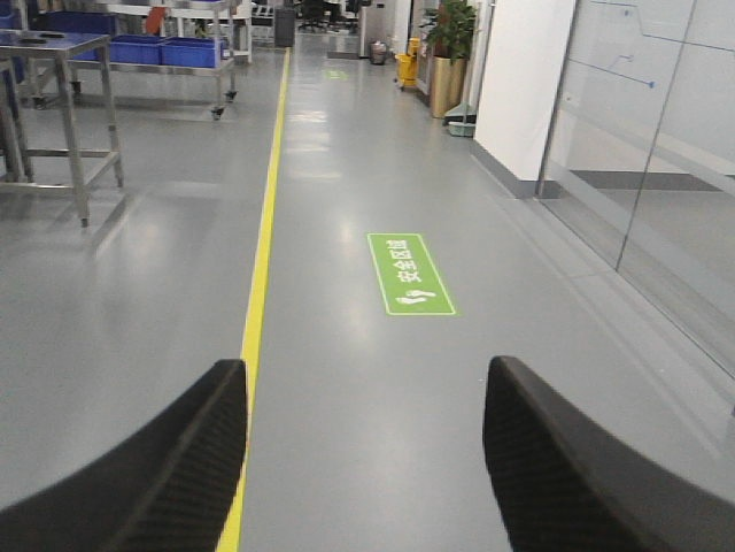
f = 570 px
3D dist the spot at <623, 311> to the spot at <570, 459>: 2.48 m.
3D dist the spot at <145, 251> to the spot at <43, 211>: 0.74 m.
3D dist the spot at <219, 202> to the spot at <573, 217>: 1.93 m.
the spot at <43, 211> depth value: 2.83 m.
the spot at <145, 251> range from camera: 2.50 m.
